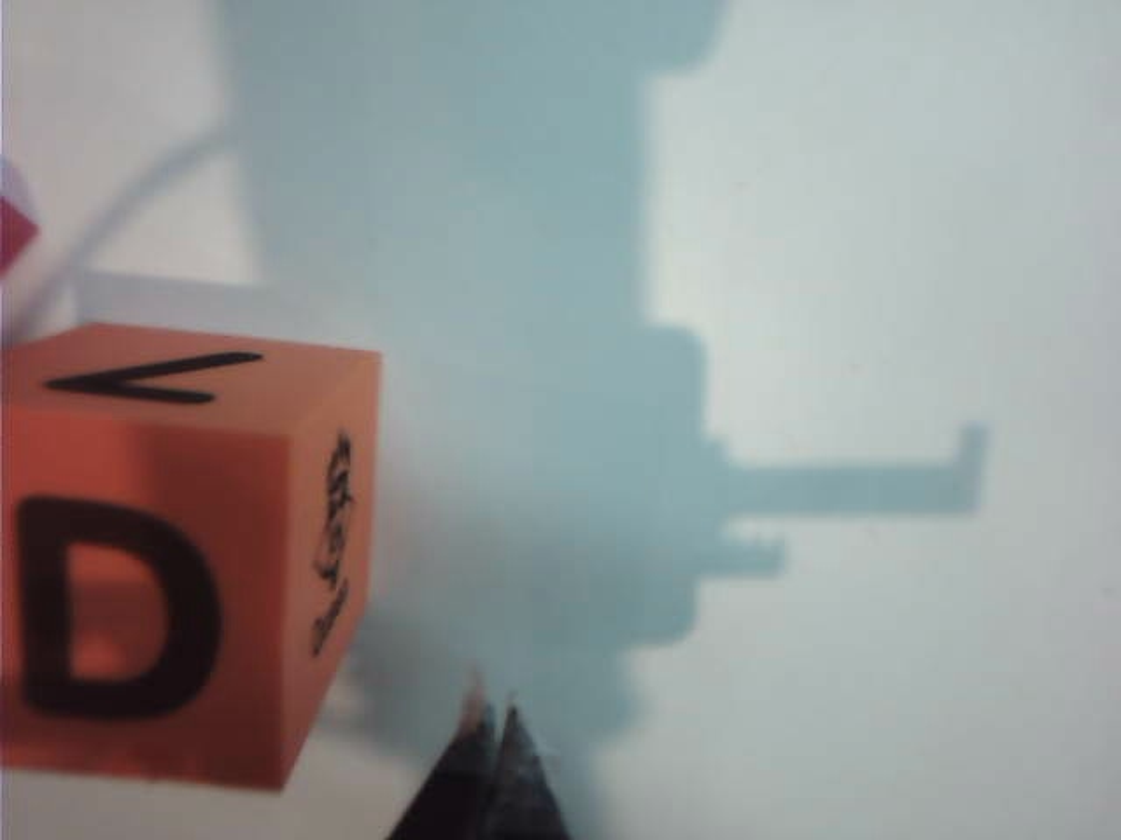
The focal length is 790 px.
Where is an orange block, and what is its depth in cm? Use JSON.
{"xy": [188, 471], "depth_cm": 9.7}
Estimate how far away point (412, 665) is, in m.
0.17
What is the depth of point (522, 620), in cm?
16.4
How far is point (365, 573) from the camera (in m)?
0.15
